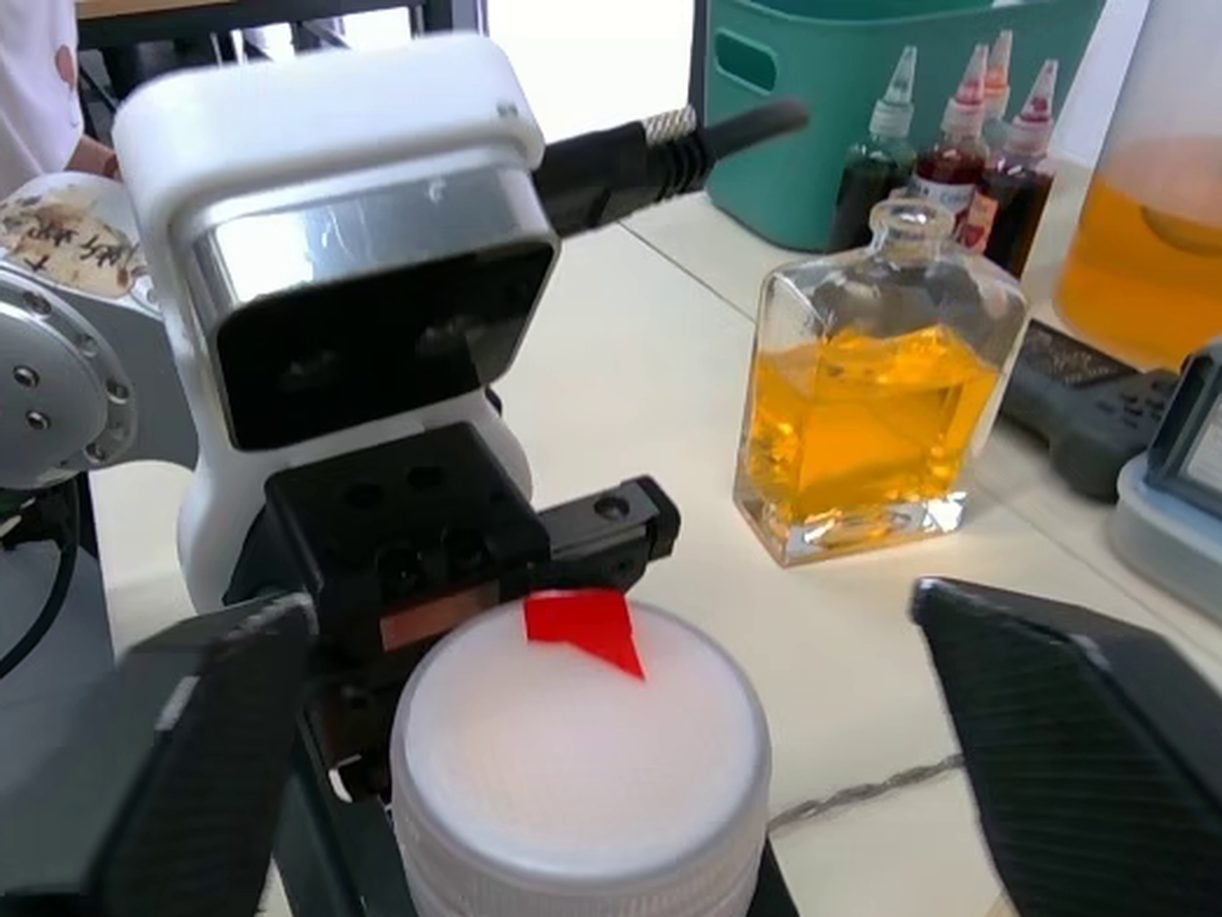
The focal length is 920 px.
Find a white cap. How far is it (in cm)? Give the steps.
Pixel: (581, 803)
Opposite edges: (392, 808), (766, 808)
Size in pixels = 766 - 392 = 374 px
Real size ≈ 4.0 cm
Depth = focal length * real size / size in pixels = 920 * 4.0 / 374 = 9.8 cm
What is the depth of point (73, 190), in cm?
20.2
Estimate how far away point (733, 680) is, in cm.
10.7
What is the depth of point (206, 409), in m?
0.121
